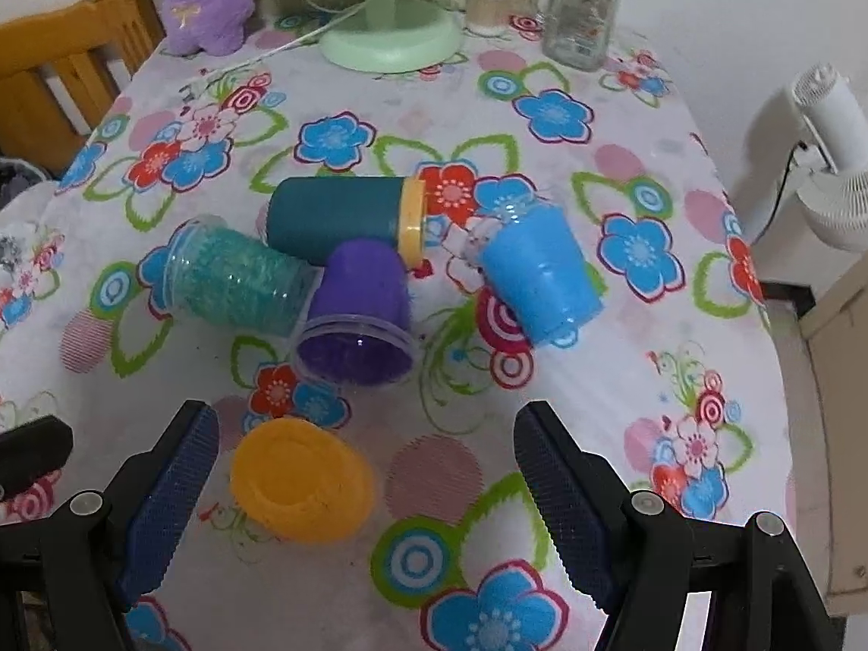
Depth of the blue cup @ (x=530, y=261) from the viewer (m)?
That's 0.270 meters.
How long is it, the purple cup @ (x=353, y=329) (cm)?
Approximately 9.2 centimeters.
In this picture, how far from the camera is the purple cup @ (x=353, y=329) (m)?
0.238 meters or so.
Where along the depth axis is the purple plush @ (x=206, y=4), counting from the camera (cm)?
Roughly 48.2 centimeters from the viewpoint.
